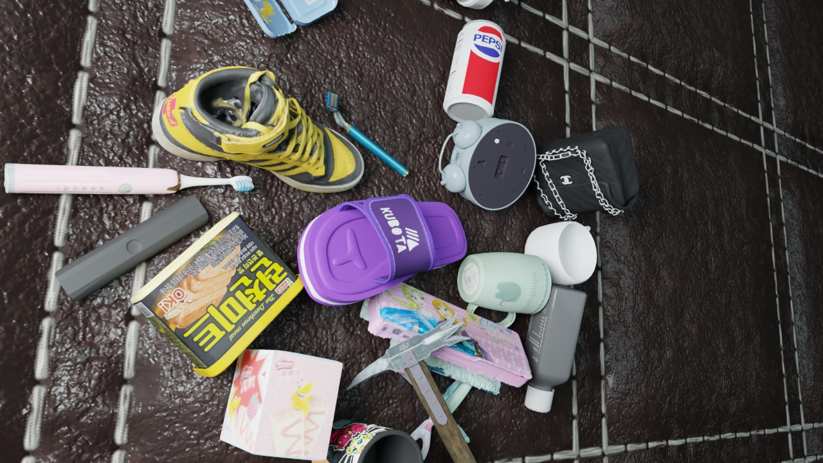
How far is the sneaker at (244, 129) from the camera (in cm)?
61.7
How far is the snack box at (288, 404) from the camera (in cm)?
58.8
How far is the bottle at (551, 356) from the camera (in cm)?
81.7
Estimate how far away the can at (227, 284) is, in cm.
58.1
